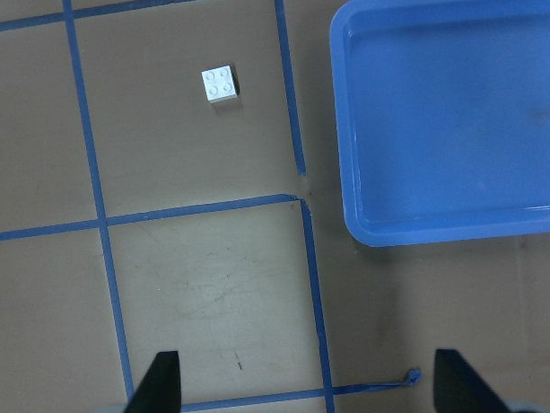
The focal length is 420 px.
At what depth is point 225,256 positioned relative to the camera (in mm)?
496

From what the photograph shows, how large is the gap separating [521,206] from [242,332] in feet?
1.178

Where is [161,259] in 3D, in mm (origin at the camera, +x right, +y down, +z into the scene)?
(-135, 64, 499)

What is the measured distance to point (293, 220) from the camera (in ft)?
1.605

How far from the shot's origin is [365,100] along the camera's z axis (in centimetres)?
47.4

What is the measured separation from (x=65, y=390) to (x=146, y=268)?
187 millimetres

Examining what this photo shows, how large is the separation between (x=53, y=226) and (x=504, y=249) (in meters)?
0.535

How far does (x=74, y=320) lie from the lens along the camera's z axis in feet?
1.666

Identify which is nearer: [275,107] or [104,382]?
[275,107]

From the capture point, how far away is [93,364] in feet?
1.678

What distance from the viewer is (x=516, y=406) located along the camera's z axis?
49.7 cm

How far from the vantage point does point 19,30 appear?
482 millimetres

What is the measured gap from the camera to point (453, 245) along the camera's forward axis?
48.5 cm

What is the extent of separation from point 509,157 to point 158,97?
0.411 m

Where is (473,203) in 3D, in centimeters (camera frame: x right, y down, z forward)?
(23.0, -0.4, 47.9)

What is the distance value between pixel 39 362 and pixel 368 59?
0.536 meters

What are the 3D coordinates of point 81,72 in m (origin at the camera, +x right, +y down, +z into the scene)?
(-0.226, -0.157, 0.484)

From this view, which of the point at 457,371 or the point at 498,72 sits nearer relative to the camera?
the point at 457,371

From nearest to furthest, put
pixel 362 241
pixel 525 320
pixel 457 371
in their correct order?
pixel 457 371 < pixel 362 241 < pixel 525 320

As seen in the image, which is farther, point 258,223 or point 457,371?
point 258,223

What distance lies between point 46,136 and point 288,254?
1.046 ft

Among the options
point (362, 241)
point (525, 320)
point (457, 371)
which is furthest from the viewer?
point (525, 320)

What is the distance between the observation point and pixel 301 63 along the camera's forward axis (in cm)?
47.4
